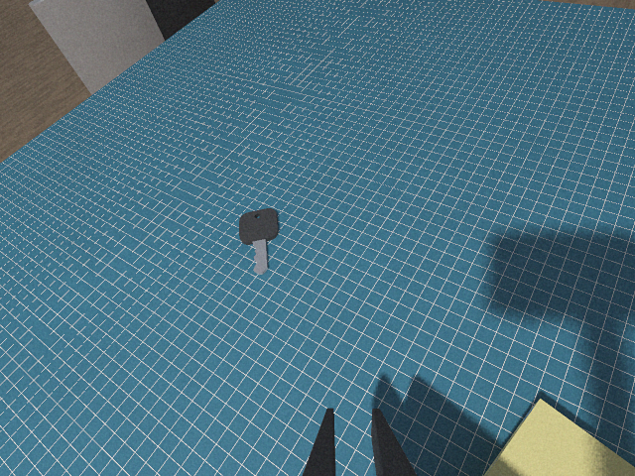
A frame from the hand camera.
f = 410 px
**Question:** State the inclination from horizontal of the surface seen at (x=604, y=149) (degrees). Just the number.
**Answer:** 0

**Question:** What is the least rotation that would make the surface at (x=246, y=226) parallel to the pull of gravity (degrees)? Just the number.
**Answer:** 90

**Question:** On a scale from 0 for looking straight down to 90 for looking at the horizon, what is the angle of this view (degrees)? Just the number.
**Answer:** 38

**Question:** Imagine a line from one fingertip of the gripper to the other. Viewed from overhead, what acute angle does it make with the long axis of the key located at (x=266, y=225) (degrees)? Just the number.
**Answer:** 82

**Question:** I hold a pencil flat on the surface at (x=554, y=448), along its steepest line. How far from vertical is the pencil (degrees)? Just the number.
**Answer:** 90

